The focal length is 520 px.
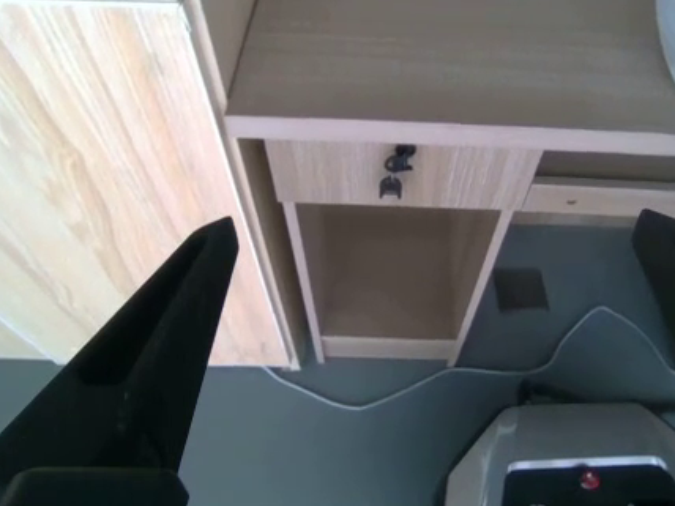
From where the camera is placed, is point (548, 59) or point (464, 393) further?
point (464, 393)

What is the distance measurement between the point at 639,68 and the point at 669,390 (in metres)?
0.785

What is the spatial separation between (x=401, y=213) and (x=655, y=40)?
66.6 cm

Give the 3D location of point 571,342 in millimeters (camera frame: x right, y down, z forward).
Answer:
(515, 199, 1084)

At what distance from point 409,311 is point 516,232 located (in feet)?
1.366

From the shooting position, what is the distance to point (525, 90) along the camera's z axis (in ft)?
1.677

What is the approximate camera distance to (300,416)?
104.6 cm

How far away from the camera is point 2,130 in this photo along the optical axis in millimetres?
541

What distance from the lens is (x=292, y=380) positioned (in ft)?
3.572

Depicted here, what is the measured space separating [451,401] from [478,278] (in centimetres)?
37.8

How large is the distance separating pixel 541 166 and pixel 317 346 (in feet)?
1.945

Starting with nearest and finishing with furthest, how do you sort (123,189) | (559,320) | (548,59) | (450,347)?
1. (548,59)
2. (123,189)
3. (450,347)
4. (559,320)

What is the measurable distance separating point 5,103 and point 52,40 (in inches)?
4.12

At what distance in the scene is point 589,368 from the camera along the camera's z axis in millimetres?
1051

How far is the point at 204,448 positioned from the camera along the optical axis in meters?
1.026

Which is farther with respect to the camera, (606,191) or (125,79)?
(606,191)

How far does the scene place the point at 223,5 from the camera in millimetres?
479

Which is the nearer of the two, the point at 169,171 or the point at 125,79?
the point at 125,79

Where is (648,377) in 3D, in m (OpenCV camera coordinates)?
(0.663, 0.266, 1.031)

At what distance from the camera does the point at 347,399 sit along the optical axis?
3.468ft

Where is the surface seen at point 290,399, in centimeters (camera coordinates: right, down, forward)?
(-9.3, 30.3, 106.6)

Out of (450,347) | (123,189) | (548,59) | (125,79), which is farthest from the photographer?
(450,347)

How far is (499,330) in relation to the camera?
1.113 metres
